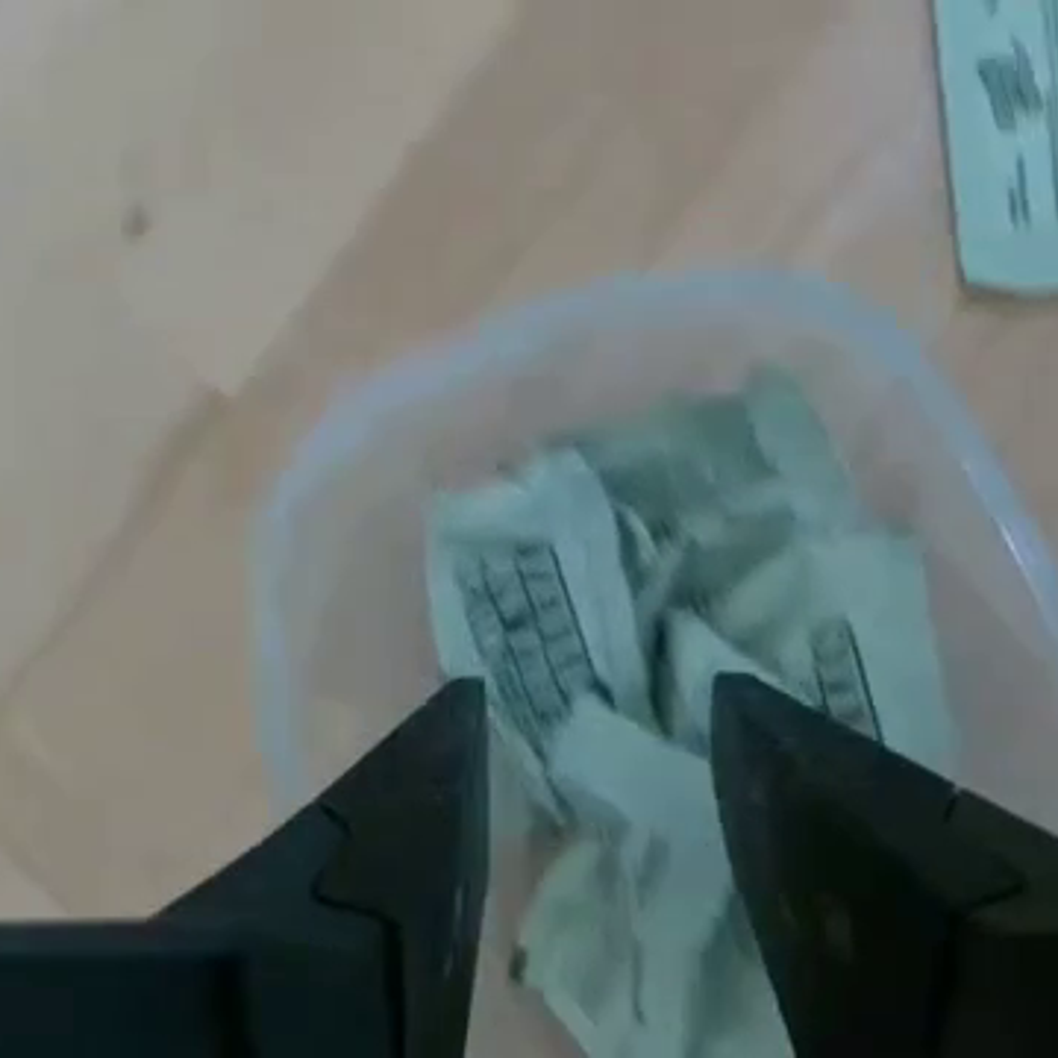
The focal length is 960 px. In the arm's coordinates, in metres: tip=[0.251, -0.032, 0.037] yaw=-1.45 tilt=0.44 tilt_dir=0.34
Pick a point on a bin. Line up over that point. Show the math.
Bin: pixel (351, 471)
Spot straight below the gripper: (595, 685)
Gap right in the image ≈ -0.043 m
Gap up in the image ≈ 0.036 m
Image right, in the arm's axes = (cos(yaw), sin(yaw)) = (cos(-1.45), sin(-1.45)) = (0.121, -0.993)
Image up, in the arm's axes = (-sin(yaw), cos(yaw)) = (0.993, 0.121)
Move = gap right × image right + gap up × image up = -0.043 × (0.121, -0.993) + 0.036 × (0.993, 0.121) = (0.031, 0.047) m
New position = tip + move = (0.251, -0.032) + (0.031, 0.047) = (0.282, 0.015) m
Length of the move = √(0.031² + 0.047²) = 0.056 m
Lined up already (within 0.02 m)? 0.056 ≥ 0.02, so no
